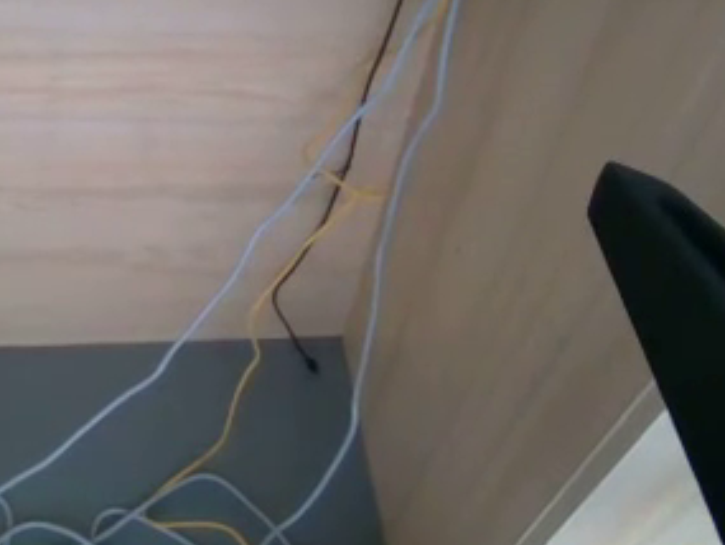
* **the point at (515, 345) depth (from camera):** 75.2 cm.
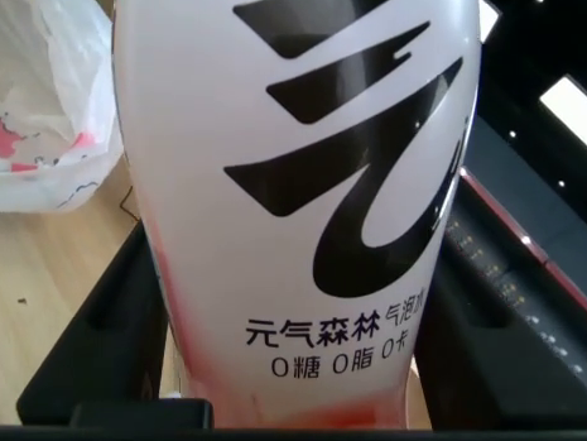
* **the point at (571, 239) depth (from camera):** 204.0 cm.
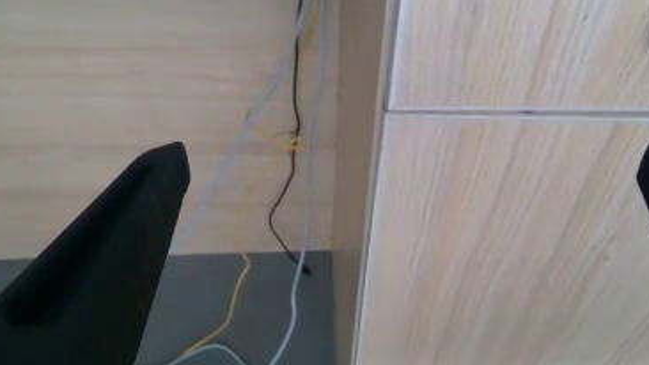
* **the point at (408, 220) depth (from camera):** 47.1 cm.
